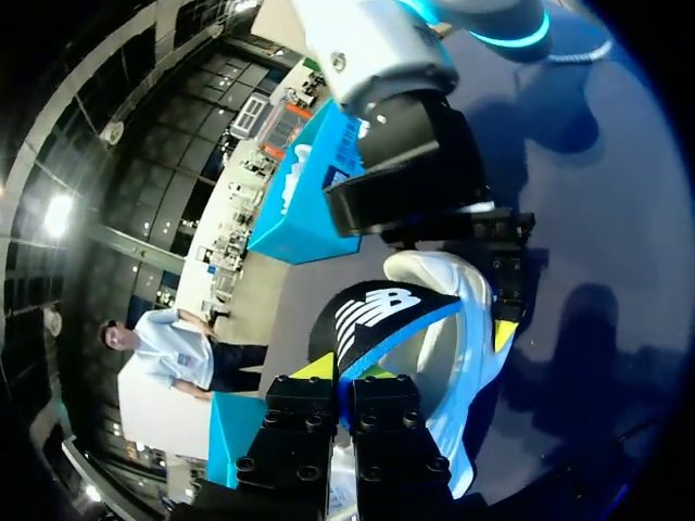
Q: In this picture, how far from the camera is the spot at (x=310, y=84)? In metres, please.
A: 5.92 metres
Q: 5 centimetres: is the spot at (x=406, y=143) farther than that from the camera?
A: Yes
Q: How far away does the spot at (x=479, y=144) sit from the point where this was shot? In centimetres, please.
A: 24 centimetres
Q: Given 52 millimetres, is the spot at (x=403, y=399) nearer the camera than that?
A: No
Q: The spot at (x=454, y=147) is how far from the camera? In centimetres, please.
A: 11 centimetres
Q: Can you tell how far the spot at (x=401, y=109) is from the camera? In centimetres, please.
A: 11 centimetres
